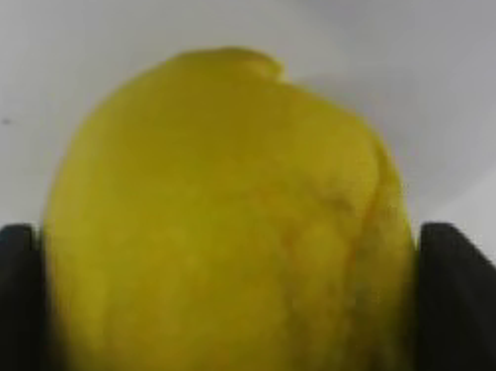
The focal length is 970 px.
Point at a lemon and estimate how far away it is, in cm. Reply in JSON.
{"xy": [232, 241], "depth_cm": 10.1}
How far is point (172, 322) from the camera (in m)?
0.100
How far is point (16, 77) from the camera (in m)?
0.132
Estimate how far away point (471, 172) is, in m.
0.140
